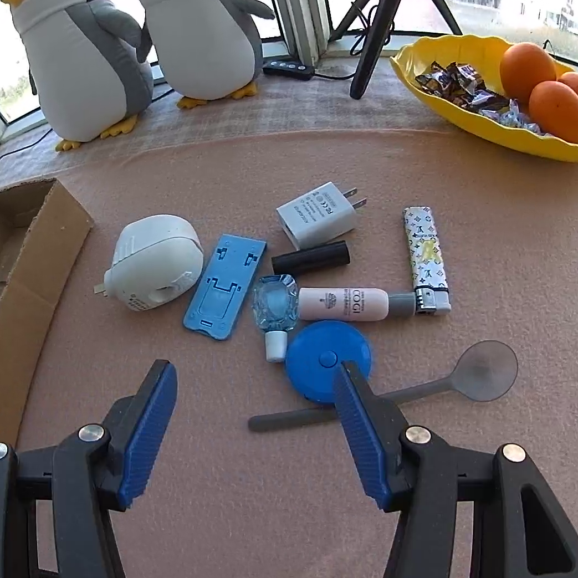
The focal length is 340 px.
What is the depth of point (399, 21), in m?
0.344
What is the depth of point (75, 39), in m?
0.298
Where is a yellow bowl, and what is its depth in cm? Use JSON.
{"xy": [481, 52], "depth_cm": 27.2}
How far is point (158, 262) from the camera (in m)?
0.212
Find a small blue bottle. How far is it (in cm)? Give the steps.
Pixel: (275, 295)
Opposite edges: (274, 275), (274, 362)
Span in pixels = 362 − 275 = 87 px
True span ≈ 5.6 cm
Distance = focal length × true span ÷ span in pixels = 340 × 5.6 ÷ 87 = 21.9 cm
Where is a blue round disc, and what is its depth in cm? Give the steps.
Pixel: (318, 349)
Opposite edges: (292, 383), (362, 334)
Span in pixels = √((362 − 292)² + (383 − 334)²) = 85 px
True span ≈ 4.9 cm
Distance = focal length × true span ÷ span in pixels = 340 × 4.9 ÷ 85 = 19.6 cm
